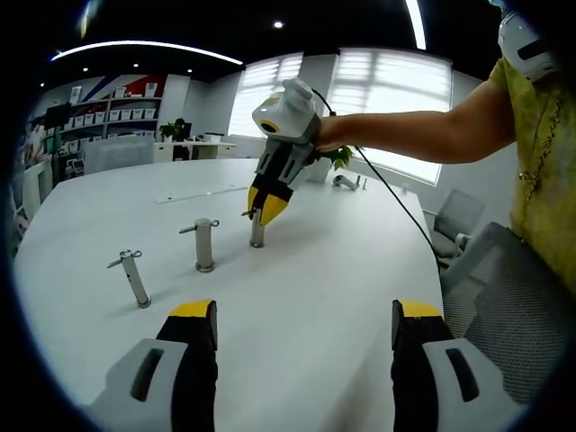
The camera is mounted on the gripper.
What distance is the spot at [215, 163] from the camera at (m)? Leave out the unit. 0.92
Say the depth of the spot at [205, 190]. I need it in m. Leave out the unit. 0.48
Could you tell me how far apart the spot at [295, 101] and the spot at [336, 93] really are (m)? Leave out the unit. 2.74
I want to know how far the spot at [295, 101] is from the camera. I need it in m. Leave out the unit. 0.19
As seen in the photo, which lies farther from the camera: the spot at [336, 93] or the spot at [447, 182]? spot at [336, 93]
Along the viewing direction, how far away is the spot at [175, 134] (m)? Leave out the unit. 2.40
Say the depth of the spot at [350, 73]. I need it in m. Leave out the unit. 2.08
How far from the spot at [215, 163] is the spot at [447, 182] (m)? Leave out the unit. 2.32
